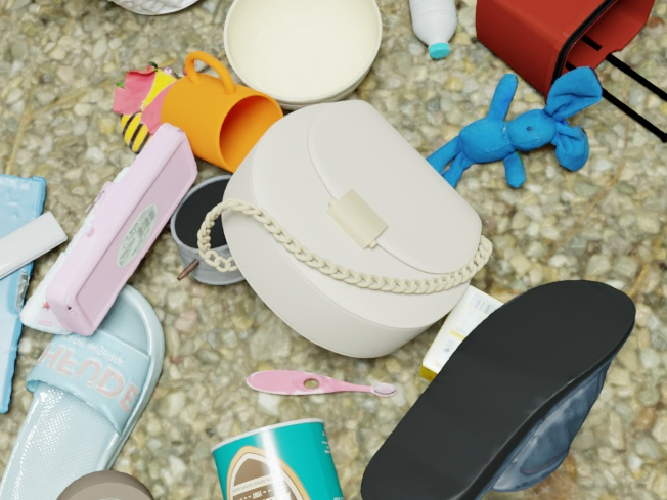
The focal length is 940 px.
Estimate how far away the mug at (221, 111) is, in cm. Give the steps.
Edges: (187, 55), (277, 121)
True size across the view ≈ 10.4 cm
Apparent size = sqrt((277 - 187)^2 + (121 - 55)^2) = 112 px
Depth = focal length * true size / apparent size = 940 * 10.4 / 112 = 87.3 cm
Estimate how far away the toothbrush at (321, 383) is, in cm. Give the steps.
Edges: (246, 382), (393, 385)
True size across the view ≈ 13.1 cm
Apparent size = sqrt((393 - 246)^2 + (385 - 382)^2) = 147 px
Depth = focal length * true size / apparent size = 940 * 13.1 / 147 = 83.8 cm
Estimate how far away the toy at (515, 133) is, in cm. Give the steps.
Edges: (426, 158), (589, 145)
True size across the view ≈ 15.0 cm
Apparent size = sqrt((589 - 426)^2 + (158 - 145)^2) = 164 px
Depth = focal length * true size / apparent size = 940 * 15.0 / 164 = 86.0 cm
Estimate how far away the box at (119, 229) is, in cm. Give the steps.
Edges: (183, 131), (51, 332)
True size across the view ≈ 21.7 cm
Apparent size = sqrt((183 - 51)^2 + (332 - 131)^2) = 240 px
Depth = focal length * true size / apparent size = 940 * 21.7 / 240 = 85.0 cm
